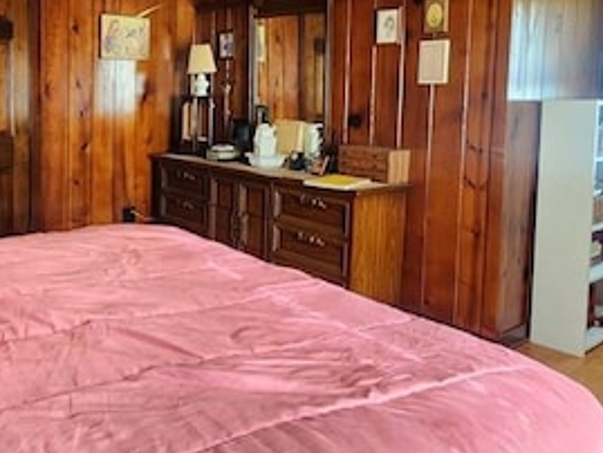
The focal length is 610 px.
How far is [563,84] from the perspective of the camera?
399 centimetres

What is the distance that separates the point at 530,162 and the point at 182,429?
3.10m

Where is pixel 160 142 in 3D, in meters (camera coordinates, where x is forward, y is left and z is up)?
(4.67, 1.12, 0.67)

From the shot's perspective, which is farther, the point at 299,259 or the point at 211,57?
the point at 211,57

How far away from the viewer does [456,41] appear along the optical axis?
3.50 metres

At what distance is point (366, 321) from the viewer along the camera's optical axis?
1.61 meters

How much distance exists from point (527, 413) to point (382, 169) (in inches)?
98.9

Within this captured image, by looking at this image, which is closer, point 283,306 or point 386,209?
point 283,306

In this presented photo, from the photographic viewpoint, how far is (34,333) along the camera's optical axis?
53.7 inches

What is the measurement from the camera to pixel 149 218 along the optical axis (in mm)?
4727

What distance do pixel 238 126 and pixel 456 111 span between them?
60.9 inches

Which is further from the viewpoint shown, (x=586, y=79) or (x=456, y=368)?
(x=586, y=79)

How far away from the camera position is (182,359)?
1.32 meters

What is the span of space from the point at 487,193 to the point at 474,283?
19.6 inches

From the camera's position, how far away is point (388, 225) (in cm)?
372

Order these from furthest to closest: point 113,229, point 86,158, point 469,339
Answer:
point 86,158
point 113,229
point 469,339

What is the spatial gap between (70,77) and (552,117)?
2972 millimetres

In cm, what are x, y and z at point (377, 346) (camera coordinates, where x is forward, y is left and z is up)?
(146, -15, -25)

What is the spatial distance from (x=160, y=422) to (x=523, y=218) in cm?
307

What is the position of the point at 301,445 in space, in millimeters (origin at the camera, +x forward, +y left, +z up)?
(1043, 13, -336)

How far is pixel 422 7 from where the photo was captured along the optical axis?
357 centimetres

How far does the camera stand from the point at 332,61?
3.99 meters

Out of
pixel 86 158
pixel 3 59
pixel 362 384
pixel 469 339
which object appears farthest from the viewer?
pixel 86 158
